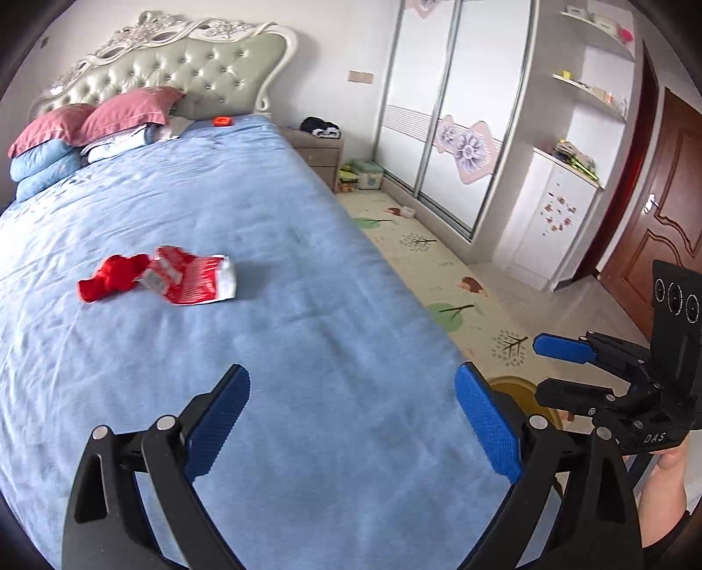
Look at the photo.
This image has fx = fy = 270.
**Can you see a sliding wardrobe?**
Yes

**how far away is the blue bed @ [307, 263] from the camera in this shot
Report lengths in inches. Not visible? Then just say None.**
13.4

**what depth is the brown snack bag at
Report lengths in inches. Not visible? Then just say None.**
None

